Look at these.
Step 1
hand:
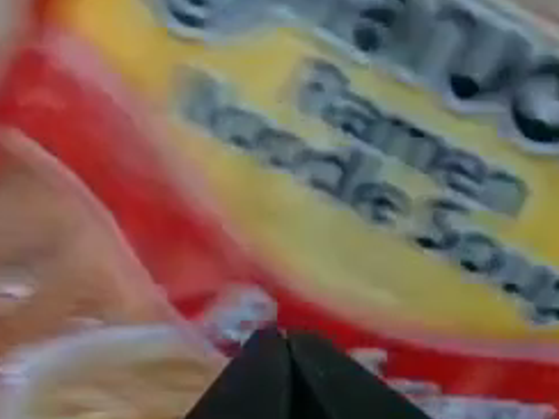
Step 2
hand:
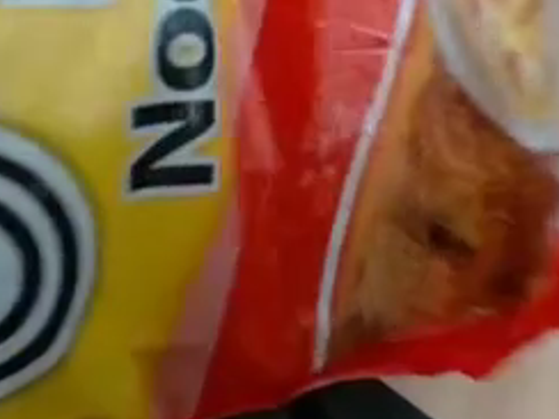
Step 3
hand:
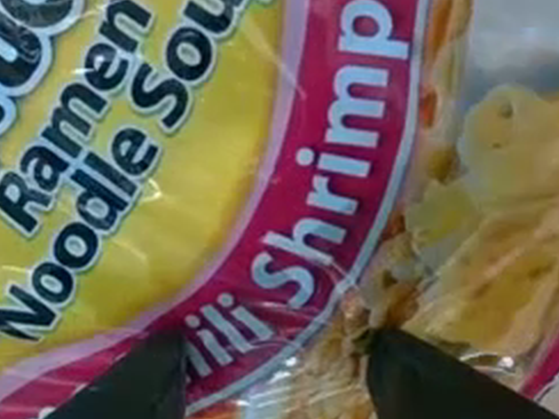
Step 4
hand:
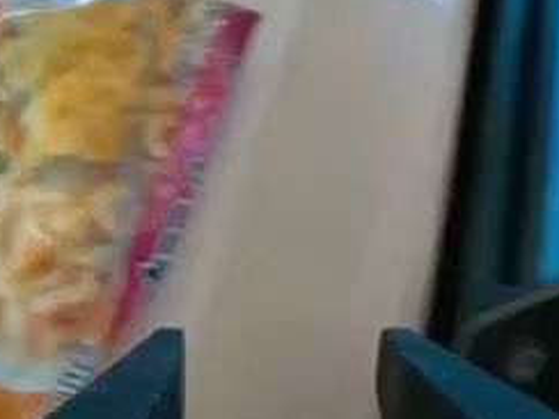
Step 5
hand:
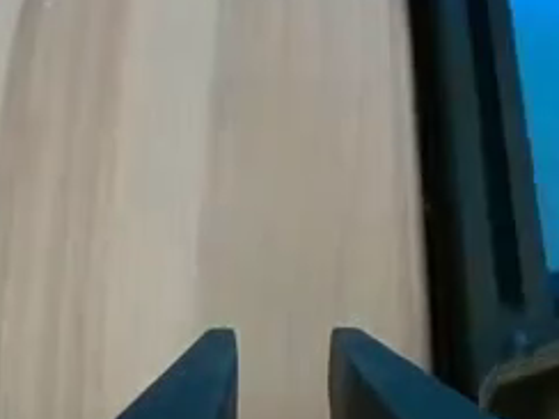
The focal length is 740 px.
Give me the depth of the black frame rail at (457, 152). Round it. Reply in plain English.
About 0.19 m from the camera.
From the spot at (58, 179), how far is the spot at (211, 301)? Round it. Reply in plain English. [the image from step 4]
Close to 0.05 m.
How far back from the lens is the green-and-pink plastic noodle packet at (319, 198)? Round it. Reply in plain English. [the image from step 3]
I'd estimate 0.10 m.
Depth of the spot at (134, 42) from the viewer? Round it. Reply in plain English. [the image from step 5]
Estimated at 0.18 m.
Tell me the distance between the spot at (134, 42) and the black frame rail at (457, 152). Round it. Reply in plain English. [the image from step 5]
The distance is about 0.08 m.
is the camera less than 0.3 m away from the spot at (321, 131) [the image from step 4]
yep
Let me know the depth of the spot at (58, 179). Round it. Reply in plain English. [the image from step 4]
Approximately 0.14 m.
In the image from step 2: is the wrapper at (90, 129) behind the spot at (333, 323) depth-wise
nope
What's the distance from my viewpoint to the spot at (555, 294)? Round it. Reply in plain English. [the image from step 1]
0.13 m from the camera.
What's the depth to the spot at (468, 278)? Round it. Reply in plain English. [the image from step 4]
Maybe 0.19 m.
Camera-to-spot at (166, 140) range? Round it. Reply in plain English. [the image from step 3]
It's roughly 0.10 m from the lens.
